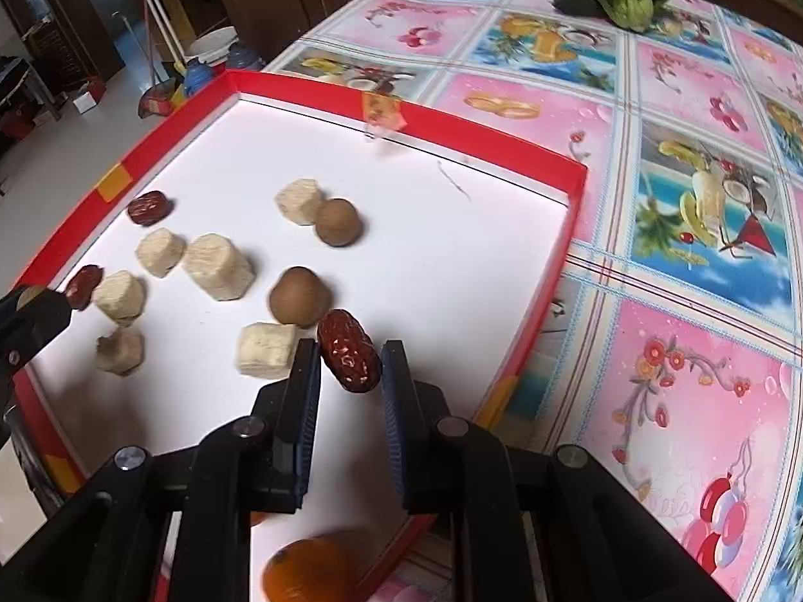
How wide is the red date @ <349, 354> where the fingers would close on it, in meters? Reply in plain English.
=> The red date @ <349, 354> is roughly 0.015 m across.
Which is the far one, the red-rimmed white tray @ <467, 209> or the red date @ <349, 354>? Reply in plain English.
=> Of the red-rimmed white tray @ <467, 209> and the red date @ <349, 354>, the one farther from the camera is the red-rimmed white tray.
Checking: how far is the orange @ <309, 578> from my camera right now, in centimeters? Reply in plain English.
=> Along the camera's viewing axis, the orange @ <309, 578> is 8.9 cm out.
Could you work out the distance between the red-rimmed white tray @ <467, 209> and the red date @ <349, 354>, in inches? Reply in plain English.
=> From the red-rimmed white tray @ <467, 209> to the red date @ <349, 354> it is 4.3 in.
